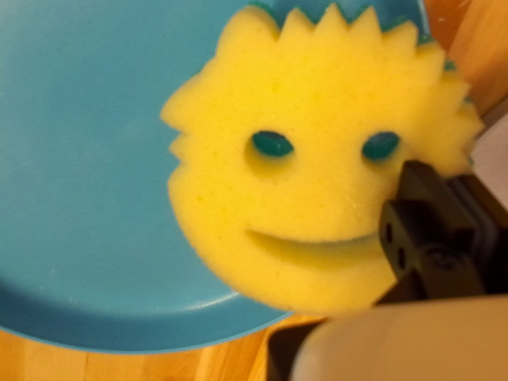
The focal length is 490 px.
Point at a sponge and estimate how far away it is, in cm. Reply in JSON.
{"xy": [313, 79], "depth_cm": 13.7}
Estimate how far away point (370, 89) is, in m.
0.137
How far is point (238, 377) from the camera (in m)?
0.325
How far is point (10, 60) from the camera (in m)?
0.199
